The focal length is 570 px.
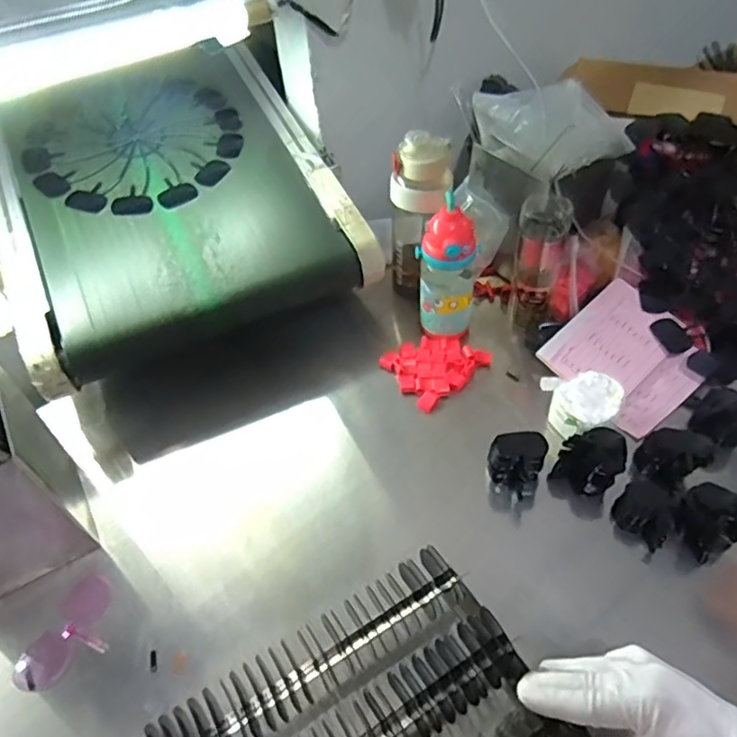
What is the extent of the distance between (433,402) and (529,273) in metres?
0.223

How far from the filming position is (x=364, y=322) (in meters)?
0.991

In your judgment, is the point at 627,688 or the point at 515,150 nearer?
the point at 627,688

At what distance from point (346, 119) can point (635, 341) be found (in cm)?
57.6

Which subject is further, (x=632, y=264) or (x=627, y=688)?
(x=632, y=264)

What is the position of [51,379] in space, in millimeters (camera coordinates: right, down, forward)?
(-389, 14, 704)

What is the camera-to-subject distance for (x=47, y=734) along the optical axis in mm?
678

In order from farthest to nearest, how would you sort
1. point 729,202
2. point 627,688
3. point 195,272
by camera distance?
1. point 729,202
2. point 195,272
3. point 627,688

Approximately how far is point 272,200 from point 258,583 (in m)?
0.541

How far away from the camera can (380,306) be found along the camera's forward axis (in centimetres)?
96.8

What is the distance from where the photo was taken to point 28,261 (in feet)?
2.556

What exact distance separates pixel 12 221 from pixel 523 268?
72.5 centimetres

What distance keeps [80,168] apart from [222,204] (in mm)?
230

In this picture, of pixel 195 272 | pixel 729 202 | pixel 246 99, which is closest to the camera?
pixel 195 272

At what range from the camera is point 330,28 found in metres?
0.834

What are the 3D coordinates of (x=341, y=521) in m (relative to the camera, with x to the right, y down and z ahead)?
(-0.033, 0.181, 0.679)

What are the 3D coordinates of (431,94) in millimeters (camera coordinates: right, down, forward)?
(113, -496, 1036)

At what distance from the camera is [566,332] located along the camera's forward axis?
0.803 meters

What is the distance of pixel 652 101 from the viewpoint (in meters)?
0.953

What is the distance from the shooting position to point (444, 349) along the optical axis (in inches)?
33.25

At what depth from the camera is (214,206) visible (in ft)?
2.787

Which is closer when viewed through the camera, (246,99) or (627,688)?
(627,688)

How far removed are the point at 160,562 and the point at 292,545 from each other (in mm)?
166
